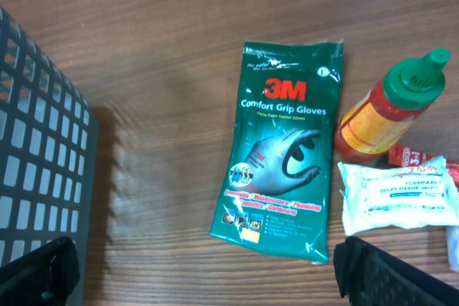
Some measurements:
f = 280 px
1. State whether the green glove packet @ (273, 199) lies to the right or left of the bottle as seen in the image.
Left
2. Direction check: does moving the white packet @ (407, 198) to the green glove packet @ (273, 199) mean going left or right in the image?
Left
3. Imagine sliding the green ribbed lid @ (415, 81) to where the bottle @ (375, 123) is: how far left/right, up/down and forward/back does it go, by the camera's axes? (Unit: cm)
0 centimetres left, 3 centimetres down and 5 centimetres forward
4. Picture-wise, does getting the green ribbed lid to the green glove packet @ (273, 199) require moving it down or up?
Down
5. Toward the green ribbed lid: does the green glove packet @ (273, 199) go closer to the camera or farther from the camera?
Closer
6. Which way does the white packet @ (407, 198) have to go in the picture to reach the bottle? Up or down?
Up
